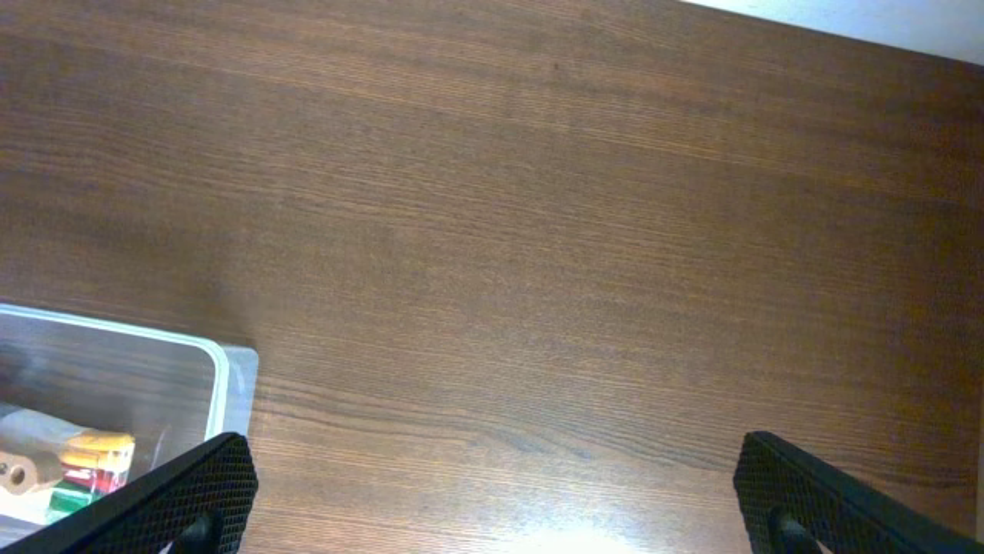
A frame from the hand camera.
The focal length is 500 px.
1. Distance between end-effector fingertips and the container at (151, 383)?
Roughly 39.4 cm
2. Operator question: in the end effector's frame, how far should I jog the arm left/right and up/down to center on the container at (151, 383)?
26.3 cm left; 16.6 cm down
